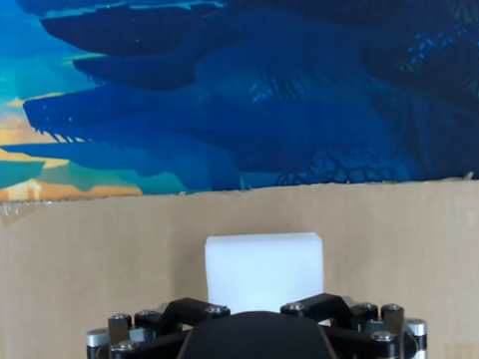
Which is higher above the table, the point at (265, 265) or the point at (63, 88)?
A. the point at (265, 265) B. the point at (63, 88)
A.
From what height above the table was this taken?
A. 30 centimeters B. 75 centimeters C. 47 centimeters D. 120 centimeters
A.
